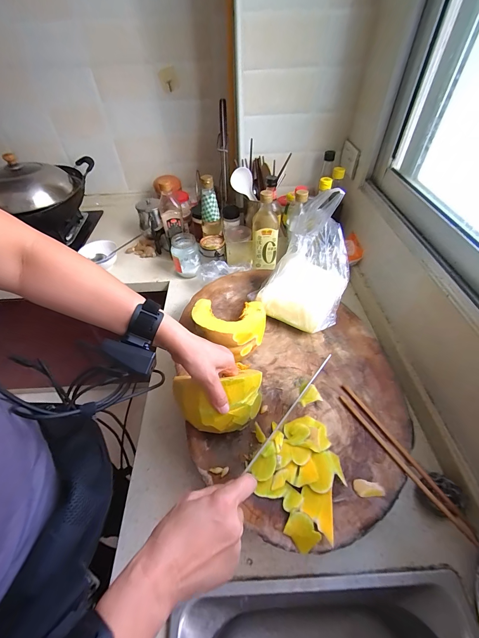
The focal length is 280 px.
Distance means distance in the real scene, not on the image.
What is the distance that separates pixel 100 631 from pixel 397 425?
439 mm

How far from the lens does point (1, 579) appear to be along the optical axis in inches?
10.81

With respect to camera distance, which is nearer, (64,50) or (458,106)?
(458,106)

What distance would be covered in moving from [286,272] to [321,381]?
0.247m

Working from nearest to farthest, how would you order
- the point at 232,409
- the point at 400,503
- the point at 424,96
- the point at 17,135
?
the point at 232,409, the point at 400,503, the point at 424,96, the point at 17,135

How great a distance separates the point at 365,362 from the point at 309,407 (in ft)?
0.499

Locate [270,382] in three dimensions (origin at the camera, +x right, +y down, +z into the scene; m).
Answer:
(0.056, 0.116, 0.511)

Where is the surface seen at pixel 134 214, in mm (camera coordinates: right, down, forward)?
(-446, -444, 1195)

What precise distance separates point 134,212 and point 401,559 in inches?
51.57

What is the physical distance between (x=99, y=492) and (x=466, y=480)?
54.7cm

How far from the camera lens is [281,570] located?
408 millimetres

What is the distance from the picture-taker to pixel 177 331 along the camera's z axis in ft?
1.217

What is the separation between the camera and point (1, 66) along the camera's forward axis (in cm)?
94.1

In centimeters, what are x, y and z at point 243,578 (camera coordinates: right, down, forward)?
(0.5, 37.2, 40.2)

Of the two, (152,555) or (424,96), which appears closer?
(152,555)

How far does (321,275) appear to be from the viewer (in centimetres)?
61.5

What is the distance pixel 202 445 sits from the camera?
436 millimetres

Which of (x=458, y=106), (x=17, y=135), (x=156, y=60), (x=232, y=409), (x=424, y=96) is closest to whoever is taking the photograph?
(x=232, y=409)

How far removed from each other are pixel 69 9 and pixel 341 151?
957mm

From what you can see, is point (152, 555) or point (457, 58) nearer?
point (152, 555)

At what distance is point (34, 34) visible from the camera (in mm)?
913

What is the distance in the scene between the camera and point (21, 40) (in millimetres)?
920

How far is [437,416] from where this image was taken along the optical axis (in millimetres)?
517
